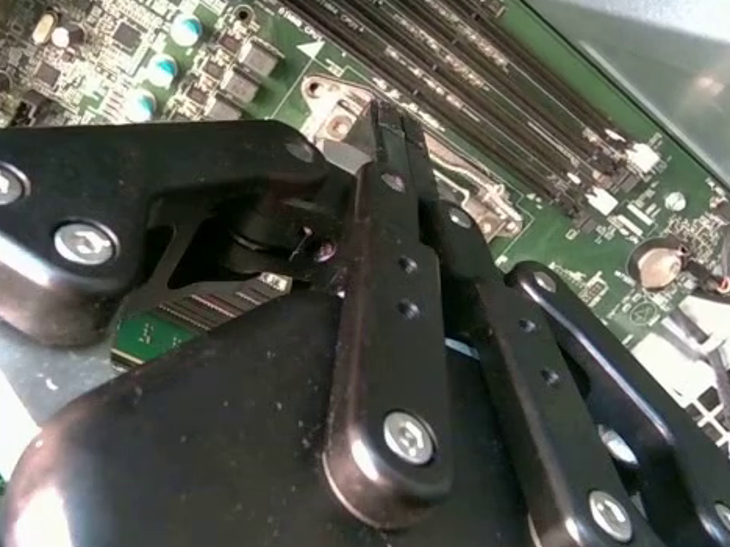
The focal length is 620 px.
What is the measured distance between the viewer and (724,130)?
7.22 inches

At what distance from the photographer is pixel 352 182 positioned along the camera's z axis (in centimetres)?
12.9

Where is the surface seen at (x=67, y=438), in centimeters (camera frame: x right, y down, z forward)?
(-2.9, 1.6, 5.9)

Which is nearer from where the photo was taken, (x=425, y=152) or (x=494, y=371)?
(x=494, y=371)

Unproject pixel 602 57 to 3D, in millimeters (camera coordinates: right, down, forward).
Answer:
(82, -75, 212)

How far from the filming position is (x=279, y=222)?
4.56 inches

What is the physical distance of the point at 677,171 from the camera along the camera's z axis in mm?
253

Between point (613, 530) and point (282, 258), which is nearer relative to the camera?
point (613, 530)

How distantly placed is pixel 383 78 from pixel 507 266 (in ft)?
0.318

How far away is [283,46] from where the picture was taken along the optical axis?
0.660 feet

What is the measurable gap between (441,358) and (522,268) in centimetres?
5.5

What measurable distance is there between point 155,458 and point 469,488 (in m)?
0.039

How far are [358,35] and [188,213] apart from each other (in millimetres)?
127

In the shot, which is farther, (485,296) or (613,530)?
(485,296)

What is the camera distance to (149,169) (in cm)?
9.2

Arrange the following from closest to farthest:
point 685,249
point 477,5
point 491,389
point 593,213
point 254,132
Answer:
1. point 491,389
2. point 254,132
3. point 477,5
4. point 593,213
5. point 685,249

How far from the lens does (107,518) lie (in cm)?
5.5

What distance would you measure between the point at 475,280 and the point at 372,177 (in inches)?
1.16

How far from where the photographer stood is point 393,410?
0.073 meters

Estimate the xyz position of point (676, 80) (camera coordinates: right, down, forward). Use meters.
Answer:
(0.084, -0.053, 0.168)

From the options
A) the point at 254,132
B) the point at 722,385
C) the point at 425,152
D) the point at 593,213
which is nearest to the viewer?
the point at 254,132

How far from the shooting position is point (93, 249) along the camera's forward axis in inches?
2.95

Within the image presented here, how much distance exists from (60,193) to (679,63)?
14.4 centimetres
